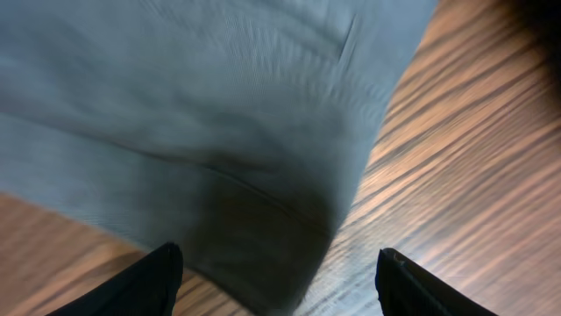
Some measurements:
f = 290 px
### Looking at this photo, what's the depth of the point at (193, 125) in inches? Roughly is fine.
5 inches.

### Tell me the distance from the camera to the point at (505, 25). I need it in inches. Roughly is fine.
5 inches.

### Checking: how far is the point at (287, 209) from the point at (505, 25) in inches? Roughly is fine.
5 inches.

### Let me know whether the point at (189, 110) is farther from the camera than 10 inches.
No.

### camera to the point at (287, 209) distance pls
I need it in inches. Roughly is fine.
5 inches.

